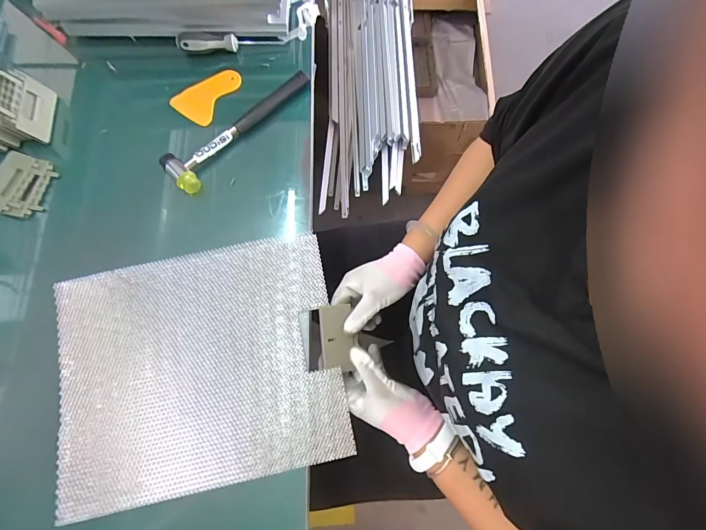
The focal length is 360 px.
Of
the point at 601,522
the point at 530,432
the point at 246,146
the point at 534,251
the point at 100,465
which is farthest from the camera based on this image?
the point at 246,146

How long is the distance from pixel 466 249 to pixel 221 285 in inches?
12.44

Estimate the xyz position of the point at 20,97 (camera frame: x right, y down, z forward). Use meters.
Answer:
(-0.449, -0.226, 0.514)

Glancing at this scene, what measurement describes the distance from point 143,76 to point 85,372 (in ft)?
1.617

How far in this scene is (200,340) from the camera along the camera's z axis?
0.456 m

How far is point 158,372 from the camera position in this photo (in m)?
0.446

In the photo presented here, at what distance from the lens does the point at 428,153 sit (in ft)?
3.042

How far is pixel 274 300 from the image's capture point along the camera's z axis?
0.464 meters

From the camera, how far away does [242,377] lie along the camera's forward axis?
1.438ft

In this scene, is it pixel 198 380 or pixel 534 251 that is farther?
pixel 198 380

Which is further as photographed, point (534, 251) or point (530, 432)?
point (534, 251)

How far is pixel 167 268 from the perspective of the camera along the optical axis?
47.0 centimetres

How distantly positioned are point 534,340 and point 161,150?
0.804 m

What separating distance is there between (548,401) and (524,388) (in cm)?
1.9

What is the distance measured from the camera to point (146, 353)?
0.452 metres

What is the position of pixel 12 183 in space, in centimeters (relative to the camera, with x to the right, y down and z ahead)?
(-45.6, -10.9, 50.8)

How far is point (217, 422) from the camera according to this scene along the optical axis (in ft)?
1.393

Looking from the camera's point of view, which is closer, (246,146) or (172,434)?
(172,434)

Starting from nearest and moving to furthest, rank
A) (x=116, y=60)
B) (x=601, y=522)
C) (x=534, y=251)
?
1. (x=601, y=522)
2. (x=534, y=251)
3. (x=116, y=60)

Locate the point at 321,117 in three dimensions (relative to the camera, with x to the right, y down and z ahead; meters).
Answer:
(-0.087, -0.422, 1.048)

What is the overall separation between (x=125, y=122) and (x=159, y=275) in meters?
0.420

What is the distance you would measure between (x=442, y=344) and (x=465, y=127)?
2.169ft

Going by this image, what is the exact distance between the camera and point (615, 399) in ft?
0.672
